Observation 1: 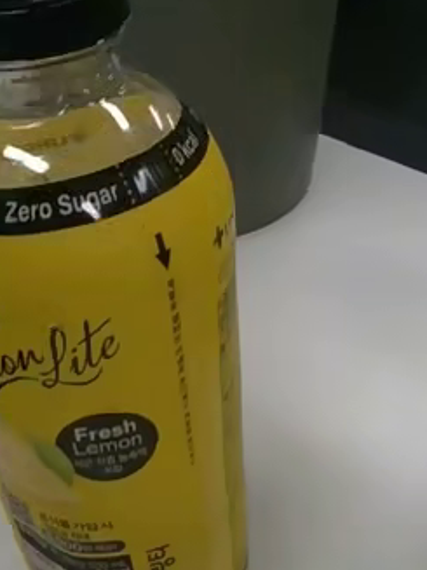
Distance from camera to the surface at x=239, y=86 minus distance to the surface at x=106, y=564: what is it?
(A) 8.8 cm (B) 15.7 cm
(B)
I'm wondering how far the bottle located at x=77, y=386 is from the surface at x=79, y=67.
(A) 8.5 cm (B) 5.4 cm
(B)
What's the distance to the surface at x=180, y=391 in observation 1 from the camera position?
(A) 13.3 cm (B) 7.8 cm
(A)
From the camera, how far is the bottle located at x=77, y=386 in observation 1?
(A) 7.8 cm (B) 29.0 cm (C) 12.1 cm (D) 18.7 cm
(C)
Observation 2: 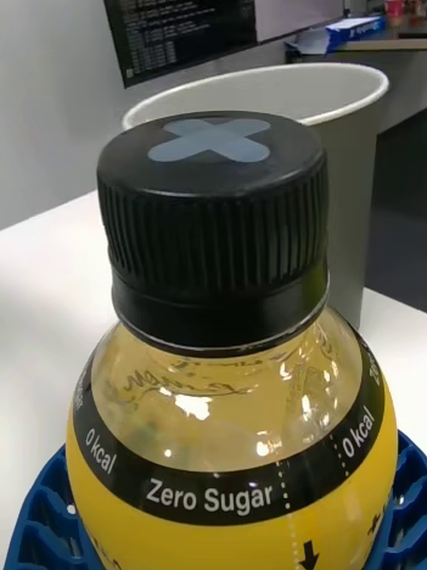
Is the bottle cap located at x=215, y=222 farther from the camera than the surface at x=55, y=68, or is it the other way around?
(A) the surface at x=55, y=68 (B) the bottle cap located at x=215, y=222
(A)
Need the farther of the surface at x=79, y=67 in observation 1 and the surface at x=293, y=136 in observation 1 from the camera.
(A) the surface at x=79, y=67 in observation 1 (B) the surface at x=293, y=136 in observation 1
(B)
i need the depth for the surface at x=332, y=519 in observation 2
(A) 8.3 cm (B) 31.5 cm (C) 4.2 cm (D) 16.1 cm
(A)
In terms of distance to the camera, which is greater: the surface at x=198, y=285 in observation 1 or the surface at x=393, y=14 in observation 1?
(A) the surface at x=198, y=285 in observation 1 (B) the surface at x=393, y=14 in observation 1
(B)
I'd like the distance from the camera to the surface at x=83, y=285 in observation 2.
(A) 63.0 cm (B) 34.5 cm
(A)
